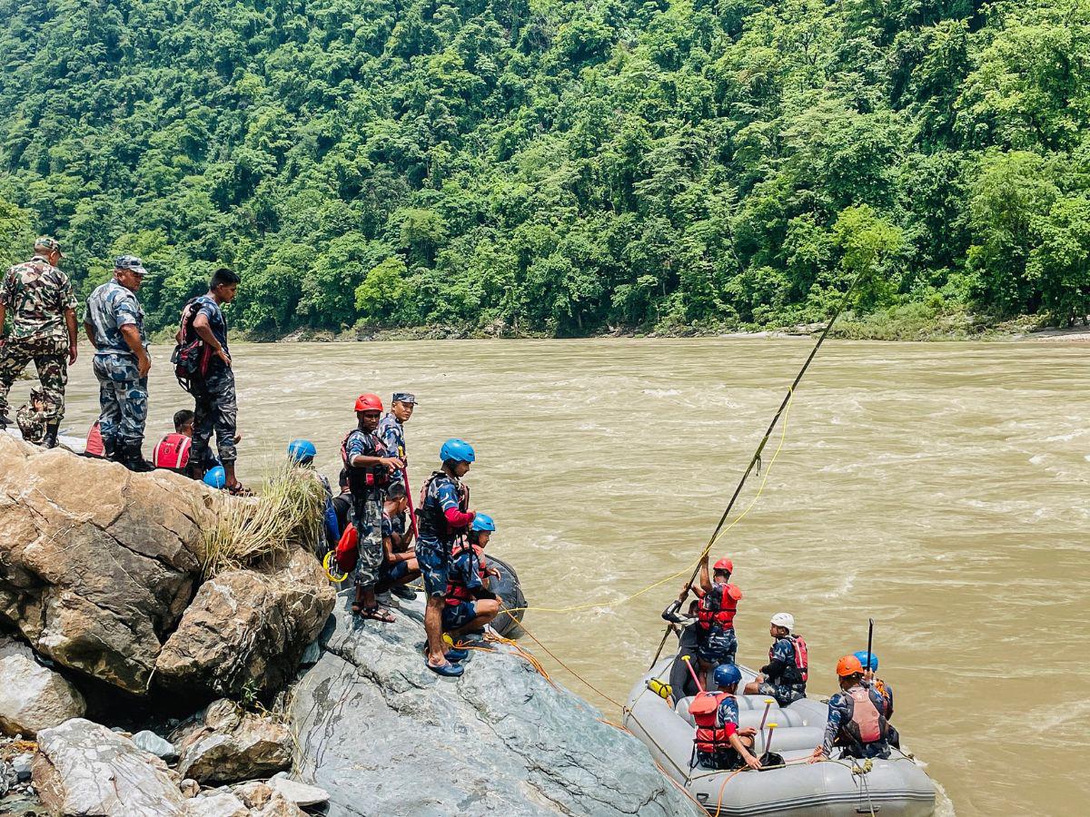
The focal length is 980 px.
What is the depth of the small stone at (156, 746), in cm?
548.4
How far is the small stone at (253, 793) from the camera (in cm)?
515.6
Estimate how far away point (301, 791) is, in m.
5.23
